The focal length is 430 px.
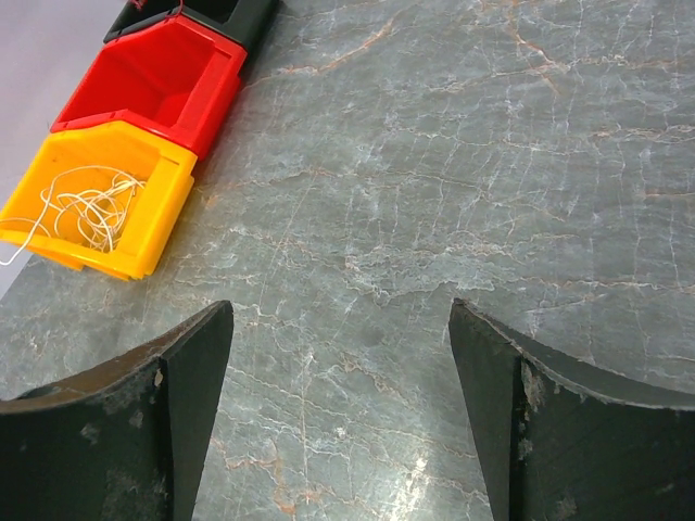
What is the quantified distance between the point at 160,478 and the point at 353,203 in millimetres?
228

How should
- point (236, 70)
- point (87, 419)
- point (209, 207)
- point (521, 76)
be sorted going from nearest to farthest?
point (87, 419) < point (521, 76) < point (209, 207) < point (236, 70)

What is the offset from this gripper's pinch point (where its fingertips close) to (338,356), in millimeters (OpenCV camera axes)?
(-2, 39, 104)

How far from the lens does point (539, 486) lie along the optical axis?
84 mm

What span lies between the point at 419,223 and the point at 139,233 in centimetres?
22.8

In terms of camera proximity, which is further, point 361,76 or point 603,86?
point 361,76

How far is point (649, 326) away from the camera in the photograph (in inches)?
7.27

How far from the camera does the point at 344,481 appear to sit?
0.221 m

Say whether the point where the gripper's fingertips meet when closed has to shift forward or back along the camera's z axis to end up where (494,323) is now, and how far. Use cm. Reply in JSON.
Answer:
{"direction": "back", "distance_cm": 3.1}

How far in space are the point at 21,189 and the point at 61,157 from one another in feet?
0.160

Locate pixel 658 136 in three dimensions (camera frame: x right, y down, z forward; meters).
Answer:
(0.161, -0.064, 0.216)

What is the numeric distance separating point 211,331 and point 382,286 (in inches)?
5.73

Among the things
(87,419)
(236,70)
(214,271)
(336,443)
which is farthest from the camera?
(236,70)

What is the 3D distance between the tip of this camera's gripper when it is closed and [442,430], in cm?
10.1

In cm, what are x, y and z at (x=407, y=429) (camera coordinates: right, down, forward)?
(3.2, 8.6, 21.7)

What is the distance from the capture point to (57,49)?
52.8 centimetres

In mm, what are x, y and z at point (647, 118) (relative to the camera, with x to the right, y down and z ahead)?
(160, -75, 223)

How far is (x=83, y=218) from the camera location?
44.3 cm

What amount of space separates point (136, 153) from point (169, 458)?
0.354 m

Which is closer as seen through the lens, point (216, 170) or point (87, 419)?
point (87, 419)

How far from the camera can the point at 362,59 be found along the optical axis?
1.179 ft

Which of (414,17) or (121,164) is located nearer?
(414,17)

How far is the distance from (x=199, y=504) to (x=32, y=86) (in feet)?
1.778

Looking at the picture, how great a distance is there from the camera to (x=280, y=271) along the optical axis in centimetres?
30.4

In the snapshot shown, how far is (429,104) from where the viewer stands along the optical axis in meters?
0.301

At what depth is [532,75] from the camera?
26.9cm

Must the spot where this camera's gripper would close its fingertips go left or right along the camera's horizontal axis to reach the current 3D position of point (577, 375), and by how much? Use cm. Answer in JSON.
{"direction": "right", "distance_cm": 4.8}
